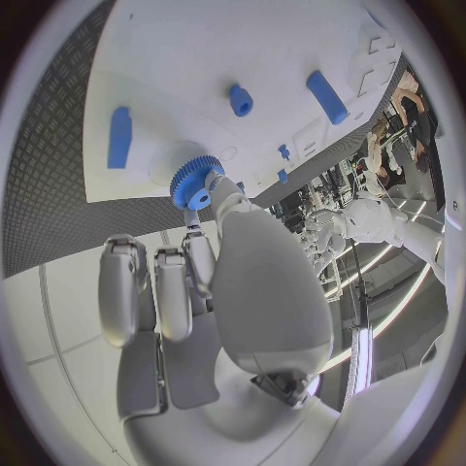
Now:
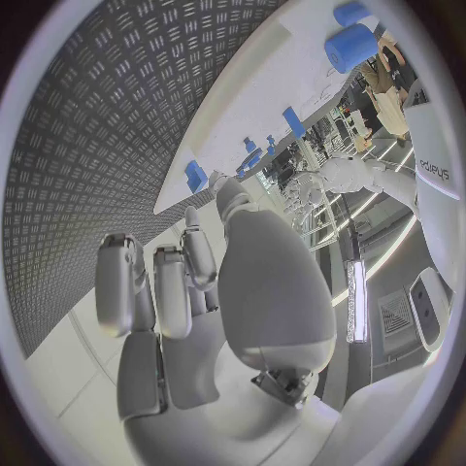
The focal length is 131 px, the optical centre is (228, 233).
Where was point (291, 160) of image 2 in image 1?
[301, 207]
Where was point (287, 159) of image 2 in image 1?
[297, 205]
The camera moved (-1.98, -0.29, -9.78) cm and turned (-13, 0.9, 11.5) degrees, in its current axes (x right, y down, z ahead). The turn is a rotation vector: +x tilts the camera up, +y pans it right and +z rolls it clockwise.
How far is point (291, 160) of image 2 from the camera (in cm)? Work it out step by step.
Match in image 1: (301, 207)
Lens distortion: too large to triangulate
Depth ≈ 152.0 cm
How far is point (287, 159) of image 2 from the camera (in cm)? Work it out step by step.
Match in image 1: (297, 205)
Lens distortion: too large to triangulate
Depth ≈ 155.5 cm
